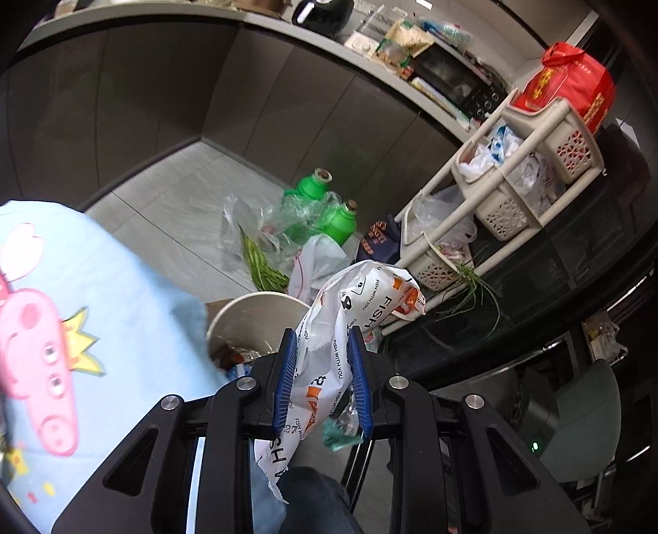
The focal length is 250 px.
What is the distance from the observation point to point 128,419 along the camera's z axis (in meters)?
0.127

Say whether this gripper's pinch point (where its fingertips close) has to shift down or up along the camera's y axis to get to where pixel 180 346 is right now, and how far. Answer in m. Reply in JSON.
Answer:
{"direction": "down", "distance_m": 0.024}

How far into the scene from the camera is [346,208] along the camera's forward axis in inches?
32.75

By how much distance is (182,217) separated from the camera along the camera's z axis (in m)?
0.903

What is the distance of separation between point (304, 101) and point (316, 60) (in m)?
0.207

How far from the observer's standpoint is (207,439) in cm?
5.1

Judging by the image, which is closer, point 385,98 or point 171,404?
point 171,404

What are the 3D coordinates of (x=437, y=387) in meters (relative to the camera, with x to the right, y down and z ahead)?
(0.365, 0.354, 0.693)

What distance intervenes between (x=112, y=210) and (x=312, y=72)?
1.006 meters

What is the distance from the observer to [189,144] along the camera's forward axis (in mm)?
1126

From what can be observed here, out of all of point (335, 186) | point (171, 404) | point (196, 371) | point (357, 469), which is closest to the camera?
point (171, 404)

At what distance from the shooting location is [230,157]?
123.2 centimetres

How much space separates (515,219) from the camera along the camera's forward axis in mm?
510

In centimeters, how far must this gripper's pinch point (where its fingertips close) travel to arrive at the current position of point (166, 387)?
13.8

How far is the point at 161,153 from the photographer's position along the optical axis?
947 mm

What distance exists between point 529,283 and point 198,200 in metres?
1.259

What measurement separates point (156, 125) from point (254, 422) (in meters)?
1.225

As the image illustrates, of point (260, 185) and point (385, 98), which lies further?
point (260, 185)

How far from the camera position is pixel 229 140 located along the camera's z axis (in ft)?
3.789

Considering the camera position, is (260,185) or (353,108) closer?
(353,108)

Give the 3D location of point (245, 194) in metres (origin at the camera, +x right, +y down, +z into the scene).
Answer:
(-0.378, -0.399, 1.143)

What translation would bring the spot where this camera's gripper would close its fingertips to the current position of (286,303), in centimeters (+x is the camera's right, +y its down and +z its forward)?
(-5.6, 0.7, 25.6)

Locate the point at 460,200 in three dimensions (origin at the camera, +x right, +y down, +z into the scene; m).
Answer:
(0.465, -0.258, 0.740)

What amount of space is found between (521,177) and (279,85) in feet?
3.354

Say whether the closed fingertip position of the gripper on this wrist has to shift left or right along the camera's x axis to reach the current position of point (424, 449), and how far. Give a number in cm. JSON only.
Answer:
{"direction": "right", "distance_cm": 2.6}

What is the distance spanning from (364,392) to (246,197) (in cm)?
120.4

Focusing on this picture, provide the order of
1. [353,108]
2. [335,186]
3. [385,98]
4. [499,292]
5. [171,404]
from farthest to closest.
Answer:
[335,186], [353,108], [385,98], [499,292], [171,404]
